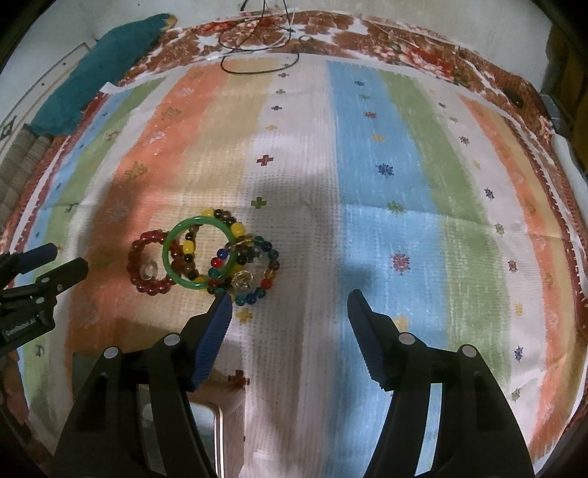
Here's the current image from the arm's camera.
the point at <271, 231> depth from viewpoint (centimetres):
21.4
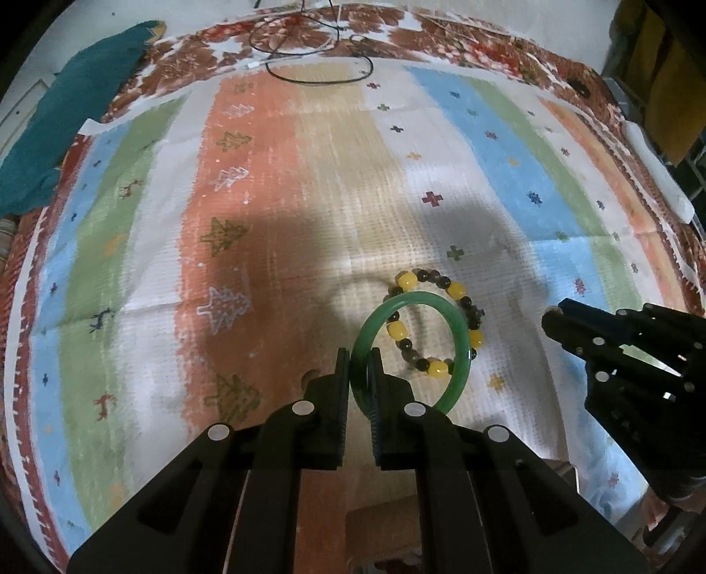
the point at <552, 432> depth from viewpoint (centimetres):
16.2
